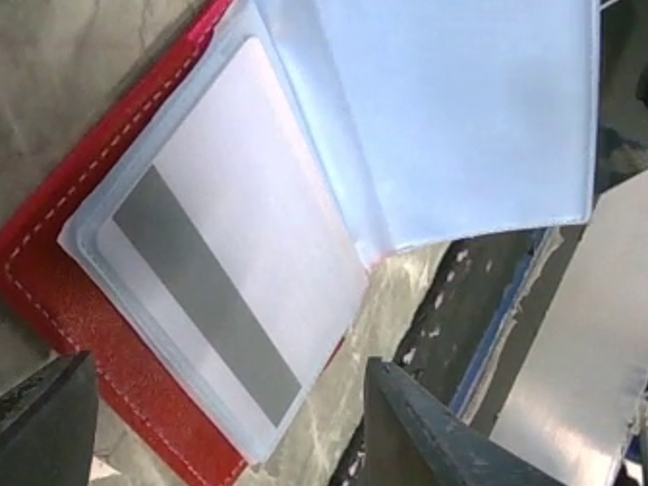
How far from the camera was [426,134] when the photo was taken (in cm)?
19.0

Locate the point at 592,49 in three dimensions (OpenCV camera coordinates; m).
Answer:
(0.053, -0.038, 0.172)

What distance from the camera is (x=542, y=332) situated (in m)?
0.41

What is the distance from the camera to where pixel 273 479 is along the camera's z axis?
0.24 metres

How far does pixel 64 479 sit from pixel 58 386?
15 millimetres

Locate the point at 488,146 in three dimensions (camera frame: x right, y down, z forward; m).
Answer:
(0.036, -0.021, 0.190)

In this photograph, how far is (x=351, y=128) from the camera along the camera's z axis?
7.57 inches

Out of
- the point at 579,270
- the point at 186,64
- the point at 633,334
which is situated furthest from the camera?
the point at 633,334

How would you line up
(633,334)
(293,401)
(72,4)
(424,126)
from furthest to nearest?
(633,334) → (293,401) → (424,126) → (72,4)

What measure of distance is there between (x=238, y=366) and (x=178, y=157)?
54 mm

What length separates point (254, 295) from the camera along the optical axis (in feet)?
0.61

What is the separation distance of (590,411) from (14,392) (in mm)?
520

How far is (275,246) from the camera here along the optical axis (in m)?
0.19

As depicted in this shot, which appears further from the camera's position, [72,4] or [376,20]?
[376,20]

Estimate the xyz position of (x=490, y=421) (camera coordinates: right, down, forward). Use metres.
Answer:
(0.074, 0.080, 0.379)

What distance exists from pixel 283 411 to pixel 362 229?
0.05 m

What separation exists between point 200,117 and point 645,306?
1.812ft

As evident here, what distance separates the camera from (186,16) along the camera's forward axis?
0.526ft

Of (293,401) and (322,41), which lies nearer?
(322,41)

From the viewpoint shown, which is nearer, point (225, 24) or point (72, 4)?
point (72, 4)

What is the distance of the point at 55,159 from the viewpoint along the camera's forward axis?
0.14 meters

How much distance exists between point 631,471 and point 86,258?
2.957 feet

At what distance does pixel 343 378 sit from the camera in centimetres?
25.9
